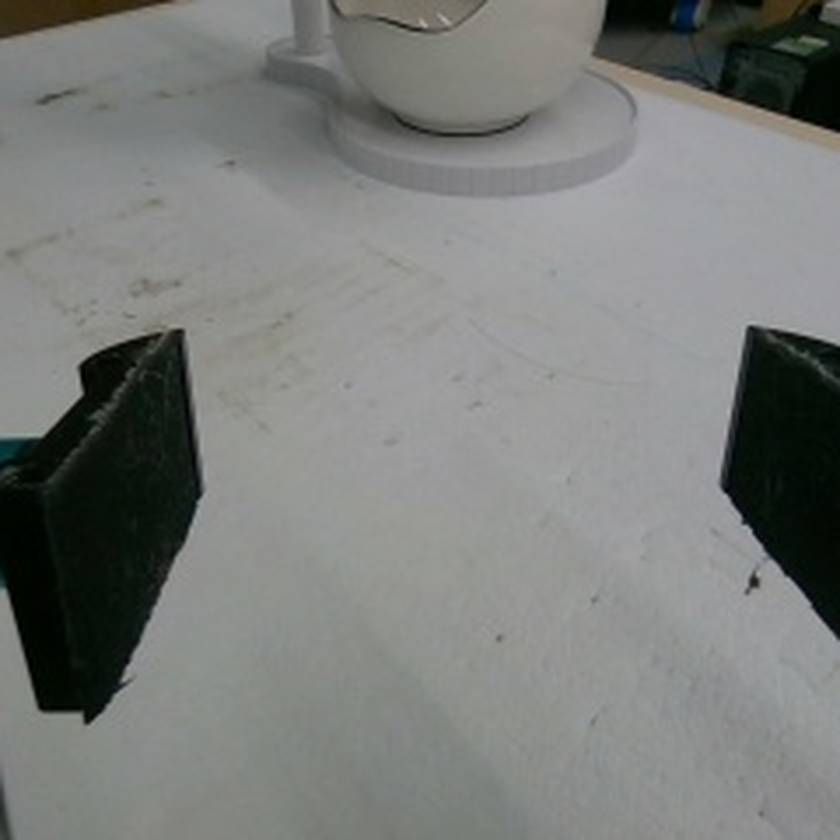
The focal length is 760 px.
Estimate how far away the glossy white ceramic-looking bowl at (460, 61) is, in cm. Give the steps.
Physical size ≈ 11.4 cm
Edge pixels: (344, 66), (582, 66)
Size in pixels = 582 − 344 = 238 px
Depth = focal length × physical size / size in pixels = 760 × 11.4 / 238 = 36.4 cm
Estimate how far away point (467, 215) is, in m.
0.35
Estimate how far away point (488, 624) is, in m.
0.19
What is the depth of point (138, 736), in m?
0.17
